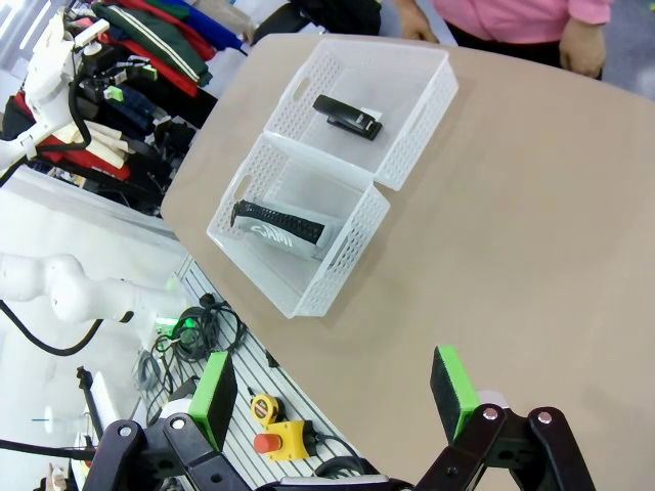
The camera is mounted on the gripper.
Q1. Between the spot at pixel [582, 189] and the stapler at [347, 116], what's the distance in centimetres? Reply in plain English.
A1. The straight-line distance between the spot at pixel [582, 189] and the stapler at [347, 116] is 37.0 centimeters.

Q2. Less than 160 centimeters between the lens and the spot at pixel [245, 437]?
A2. yes

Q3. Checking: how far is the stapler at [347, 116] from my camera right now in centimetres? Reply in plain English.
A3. The distance from the camera to the stapler at [347, 116] is 57.1 centimeters.

